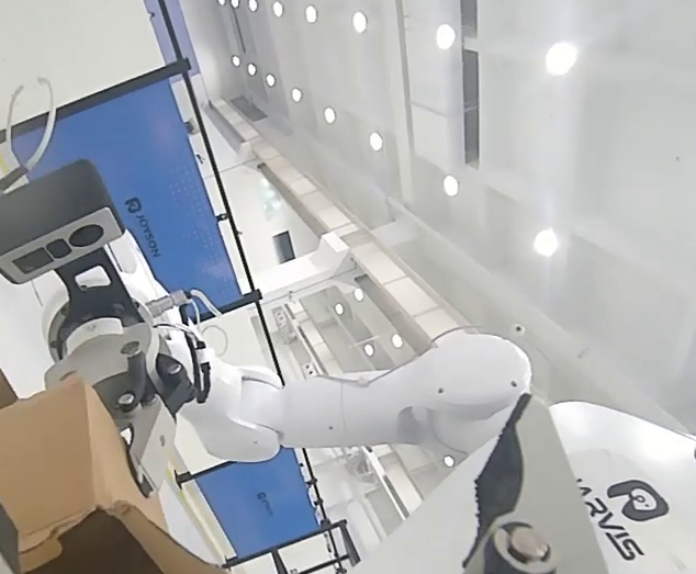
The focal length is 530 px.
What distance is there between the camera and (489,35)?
489.4cm

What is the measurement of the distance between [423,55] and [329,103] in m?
1.709

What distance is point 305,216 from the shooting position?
6.885 metres

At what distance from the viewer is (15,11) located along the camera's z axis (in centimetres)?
238.5

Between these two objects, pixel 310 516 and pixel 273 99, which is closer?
pixel 310 516

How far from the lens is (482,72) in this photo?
5049mm

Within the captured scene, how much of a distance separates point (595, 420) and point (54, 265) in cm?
43.0

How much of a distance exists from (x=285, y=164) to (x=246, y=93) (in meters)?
1.355

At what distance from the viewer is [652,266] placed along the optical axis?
14.242ft

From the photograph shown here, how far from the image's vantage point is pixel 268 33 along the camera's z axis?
733.6 centimetres

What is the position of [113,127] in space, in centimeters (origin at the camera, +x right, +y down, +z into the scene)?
(-124.5, -86.8, 278.3)

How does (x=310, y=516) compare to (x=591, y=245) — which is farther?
(x=591, y=245)

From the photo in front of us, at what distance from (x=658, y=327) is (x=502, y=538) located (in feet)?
16.313

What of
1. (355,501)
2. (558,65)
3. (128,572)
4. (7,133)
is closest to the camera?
(128,572)

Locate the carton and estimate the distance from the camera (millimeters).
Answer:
(85, 488), 153 millimeters

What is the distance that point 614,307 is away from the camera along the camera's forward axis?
4.711 m

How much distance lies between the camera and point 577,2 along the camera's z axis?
4207 millimetres

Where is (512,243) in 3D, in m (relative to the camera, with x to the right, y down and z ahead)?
(1.504, -0.387, 5.376)
